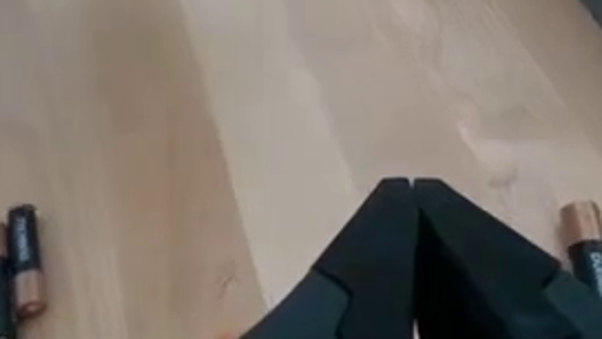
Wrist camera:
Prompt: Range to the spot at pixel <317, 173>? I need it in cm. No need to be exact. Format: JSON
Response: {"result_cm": 29}

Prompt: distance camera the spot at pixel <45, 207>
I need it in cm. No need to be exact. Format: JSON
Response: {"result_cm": 29}

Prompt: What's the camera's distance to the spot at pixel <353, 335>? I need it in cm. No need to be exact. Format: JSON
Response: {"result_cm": 6}

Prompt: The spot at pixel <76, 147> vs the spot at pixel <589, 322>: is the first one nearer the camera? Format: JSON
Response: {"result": false}

